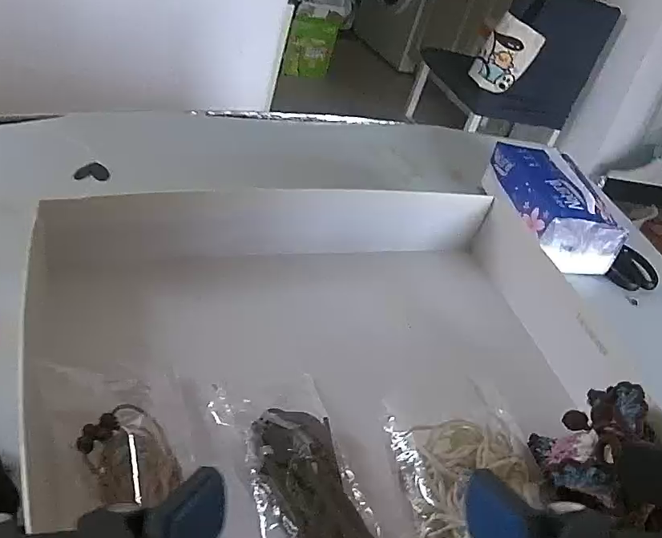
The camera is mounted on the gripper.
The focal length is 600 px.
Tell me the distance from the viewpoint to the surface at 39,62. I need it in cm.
116cm.
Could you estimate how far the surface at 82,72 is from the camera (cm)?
121cm.
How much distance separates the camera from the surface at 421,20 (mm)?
2704mm.
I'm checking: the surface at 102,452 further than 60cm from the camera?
No.
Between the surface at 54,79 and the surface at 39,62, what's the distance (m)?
0.06m.
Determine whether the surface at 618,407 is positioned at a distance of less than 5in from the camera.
No.
